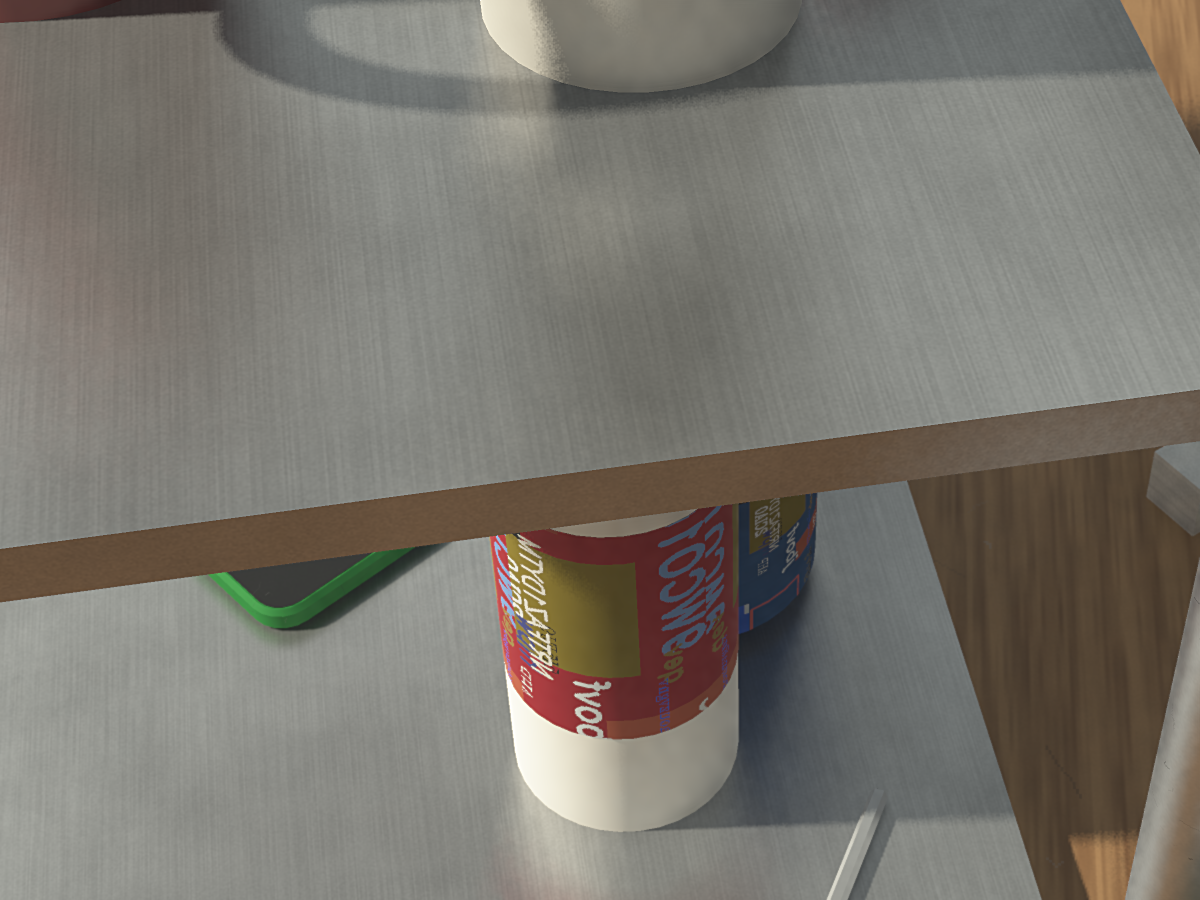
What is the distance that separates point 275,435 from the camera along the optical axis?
0.351 meters

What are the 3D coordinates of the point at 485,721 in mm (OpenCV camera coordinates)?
(-31, 74, 621)

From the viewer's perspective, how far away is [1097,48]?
409 millimetres

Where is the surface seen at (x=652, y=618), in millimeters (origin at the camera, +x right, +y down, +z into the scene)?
(12, 39, 533)

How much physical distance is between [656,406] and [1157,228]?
0.298 feet

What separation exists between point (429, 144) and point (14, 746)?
291 mm

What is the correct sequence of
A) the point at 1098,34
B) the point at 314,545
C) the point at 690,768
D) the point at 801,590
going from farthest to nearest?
the point at 801,590 > the point at 690,768 > the point at 1098,34 > the point at 314,545

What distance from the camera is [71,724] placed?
62.6cm

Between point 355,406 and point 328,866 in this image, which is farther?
point 328,866

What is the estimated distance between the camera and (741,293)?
1.208 feet

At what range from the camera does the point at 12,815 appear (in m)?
0.606

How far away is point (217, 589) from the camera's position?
2.158 feet

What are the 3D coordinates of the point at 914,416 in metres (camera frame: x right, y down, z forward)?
(0.048, -0.005, 0.347)

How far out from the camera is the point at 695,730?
573 millimetres

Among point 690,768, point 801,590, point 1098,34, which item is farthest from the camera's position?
point 801,590

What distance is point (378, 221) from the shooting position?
385 millimetres

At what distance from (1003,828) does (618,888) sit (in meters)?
0.100

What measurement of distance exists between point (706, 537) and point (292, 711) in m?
0.157

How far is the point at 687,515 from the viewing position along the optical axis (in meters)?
0.514

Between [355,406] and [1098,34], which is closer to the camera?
[355,406]

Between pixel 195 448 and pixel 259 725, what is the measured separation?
0.937 ft

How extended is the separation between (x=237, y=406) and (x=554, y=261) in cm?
5.8
